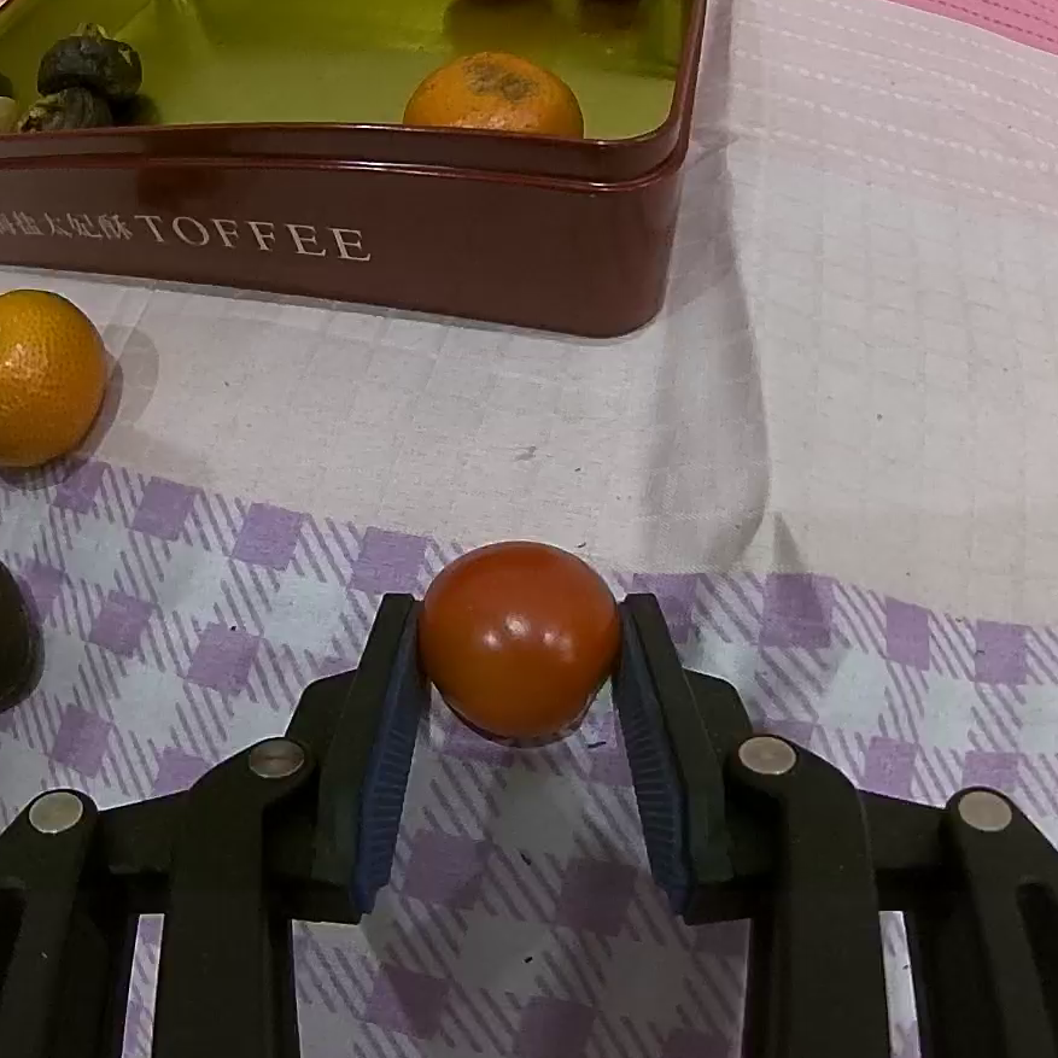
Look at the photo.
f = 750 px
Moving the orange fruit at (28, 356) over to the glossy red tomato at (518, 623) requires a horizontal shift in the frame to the right.
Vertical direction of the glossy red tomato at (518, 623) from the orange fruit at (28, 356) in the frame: down
